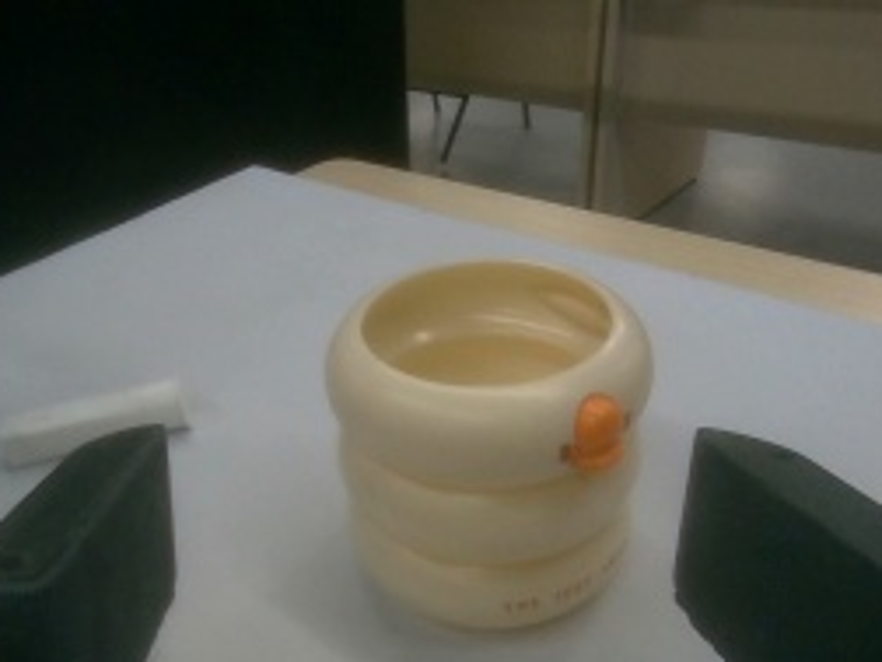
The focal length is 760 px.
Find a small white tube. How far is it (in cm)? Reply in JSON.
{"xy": [43, 432], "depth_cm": 36.1}
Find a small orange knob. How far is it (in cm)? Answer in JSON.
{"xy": [600, 418], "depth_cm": 20.7}
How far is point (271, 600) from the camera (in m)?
0.289
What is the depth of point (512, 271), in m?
0.272
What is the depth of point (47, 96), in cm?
57.3
